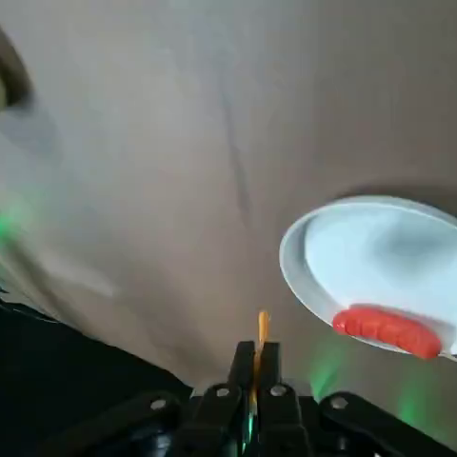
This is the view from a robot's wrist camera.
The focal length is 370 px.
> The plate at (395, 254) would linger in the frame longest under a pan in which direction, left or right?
Right
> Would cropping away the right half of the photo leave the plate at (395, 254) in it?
No
